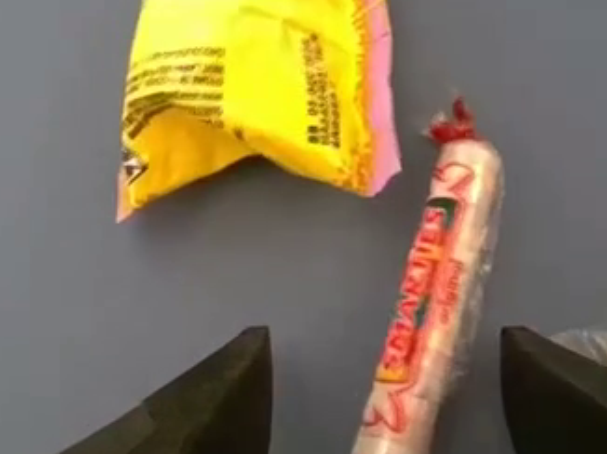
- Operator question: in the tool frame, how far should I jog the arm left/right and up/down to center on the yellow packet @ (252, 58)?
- Left 2.5 cm, then up 5.2 cm.
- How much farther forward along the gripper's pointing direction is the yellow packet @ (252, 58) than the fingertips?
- 2.0 cm.
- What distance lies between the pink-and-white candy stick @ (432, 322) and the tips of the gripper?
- 1.2 cm.
